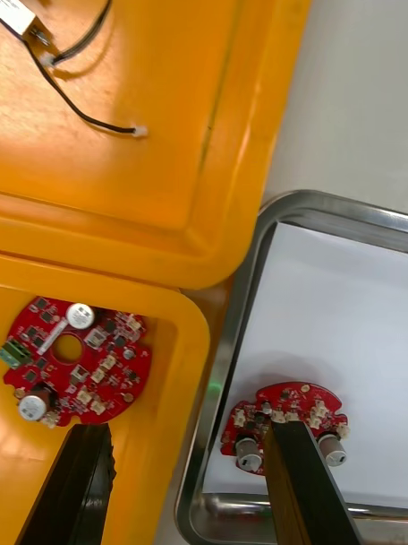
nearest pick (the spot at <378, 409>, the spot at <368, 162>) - The spot at <368, 162>.
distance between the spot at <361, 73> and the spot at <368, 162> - 5.6 cm.
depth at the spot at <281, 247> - 24.0 cm.
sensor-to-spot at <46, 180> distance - 20.3 cm.
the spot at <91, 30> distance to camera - 19.1 cm.
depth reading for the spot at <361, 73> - 22.7 cm.
